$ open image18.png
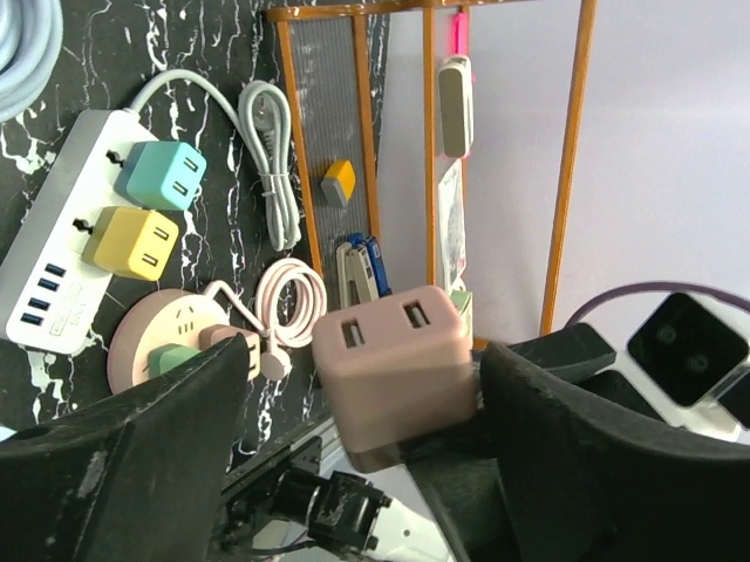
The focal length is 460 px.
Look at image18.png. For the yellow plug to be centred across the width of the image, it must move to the right.
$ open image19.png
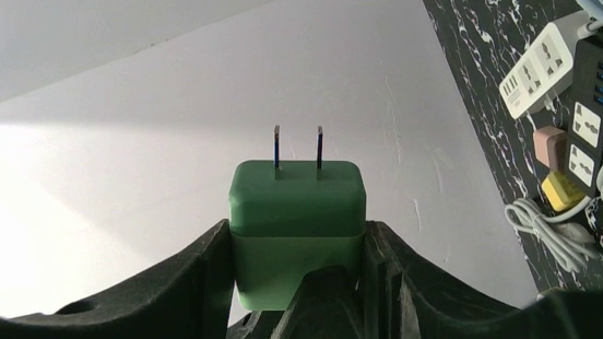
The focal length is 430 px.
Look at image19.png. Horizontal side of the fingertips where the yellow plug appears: right
